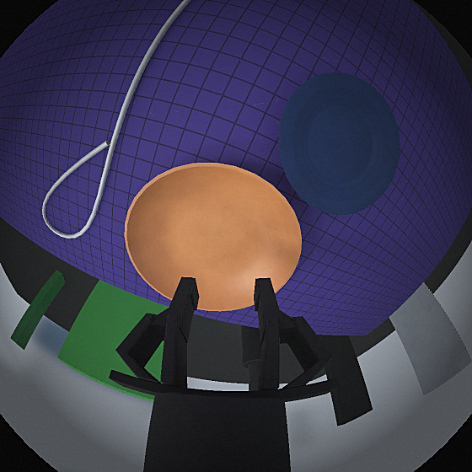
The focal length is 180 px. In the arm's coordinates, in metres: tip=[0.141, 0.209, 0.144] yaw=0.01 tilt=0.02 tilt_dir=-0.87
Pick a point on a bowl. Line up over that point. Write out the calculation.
Bowl: at (212, 233)
Spot straight below the gripper: (228, 232)
Offset right in the picture ≈ -0.017 m
Offset up in the picture ≈ -0.002 m
Picture right, in the arm's axes = (cos(yaw), sin(yaw)) = (cos(0.01), sin(0.01)) = (1.000, 0.010)
Picture up, in the arm's axes = (-sin(yaw), cos(yaw)) = (-0.010, 1.000)
Move = offset right · picture right + offset up · picture up = -0.017 · (1.000, 0.010) + (-0.002) · (-0.010, 1.000) = (-0.017, -0.002) m
Target = tip + move = (0.141, 0.209) + (-0.017, -0.002) = (0.124, 0.207) m
Distance to move = √((-0.017)² + (-0.002)²) = 0.017 m
Lined up before moving (within 0.02 m)? 0.017 < 0.02, so yes
